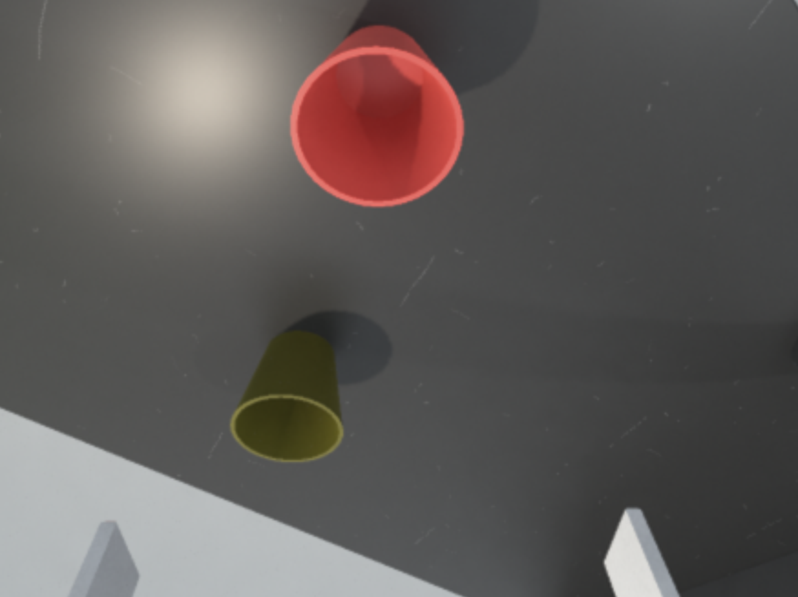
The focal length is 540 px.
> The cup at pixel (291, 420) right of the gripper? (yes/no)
No
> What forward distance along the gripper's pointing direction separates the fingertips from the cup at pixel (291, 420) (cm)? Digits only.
26.0
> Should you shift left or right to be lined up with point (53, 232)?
left
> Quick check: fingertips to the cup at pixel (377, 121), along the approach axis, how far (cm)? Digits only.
27.5
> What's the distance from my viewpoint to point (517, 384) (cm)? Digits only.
52.1
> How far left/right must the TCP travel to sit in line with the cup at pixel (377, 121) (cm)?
0.2 to the right
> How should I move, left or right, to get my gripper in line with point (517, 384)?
right
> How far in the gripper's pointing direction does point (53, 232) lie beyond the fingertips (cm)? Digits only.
29.7
